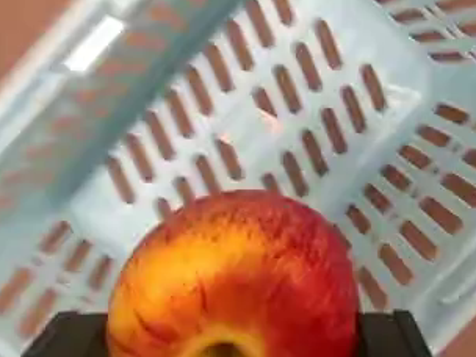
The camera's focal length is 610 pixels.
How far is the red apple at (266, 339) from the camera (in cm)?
12.9
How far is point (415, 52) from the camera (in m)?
0.440
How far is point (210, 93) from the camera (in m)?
0.440
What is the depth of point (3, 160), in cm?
27.2
